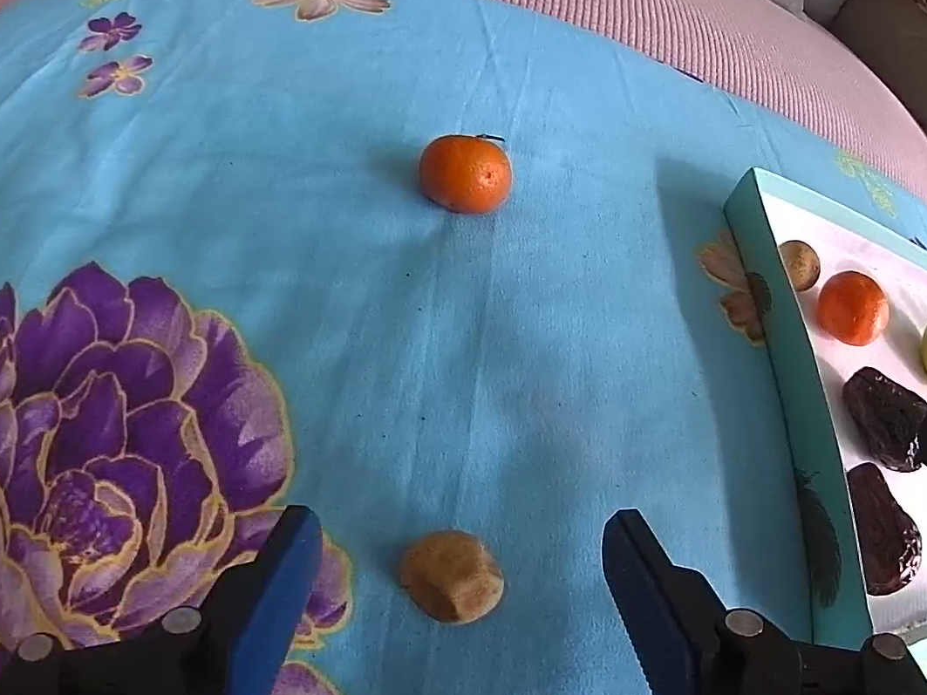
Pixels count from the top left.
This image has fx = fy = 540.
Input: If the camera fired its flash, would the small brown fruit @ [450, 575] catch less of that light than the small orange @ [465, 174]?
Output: No
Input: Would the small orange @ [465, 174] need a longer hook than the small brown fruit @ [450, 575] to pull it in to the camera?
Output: Yes
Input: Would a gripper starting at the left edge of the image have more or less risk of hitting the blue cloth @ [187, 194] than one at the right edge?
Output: More
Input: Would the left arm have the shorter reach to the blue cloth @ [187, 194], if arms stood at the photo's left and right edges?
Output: Yes
